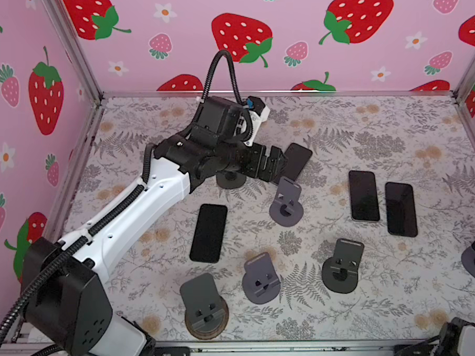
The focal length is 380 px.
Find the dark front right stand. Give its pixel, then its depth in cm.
(340, 272), 82.5 cm
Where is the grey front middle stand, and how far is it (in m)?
(261, 283), 0.803 m
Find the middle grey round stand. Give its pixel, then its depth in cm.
(287, 209), 91.6 cm
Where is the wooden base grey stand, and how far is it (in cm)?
(207, 312), 76.0 cm
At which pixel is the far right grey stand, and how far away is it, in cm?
(471, 259), 89.9 cm
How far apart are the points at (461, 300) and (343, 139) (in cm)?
48.9
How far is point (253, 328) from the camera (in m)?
0.803
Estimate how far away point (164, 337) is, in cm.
79.3
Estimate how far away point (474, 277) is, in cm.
86.7
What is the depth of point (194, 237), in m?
0.928
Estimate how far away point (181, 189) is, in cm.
55.0
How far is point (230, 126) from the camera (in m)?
0.636
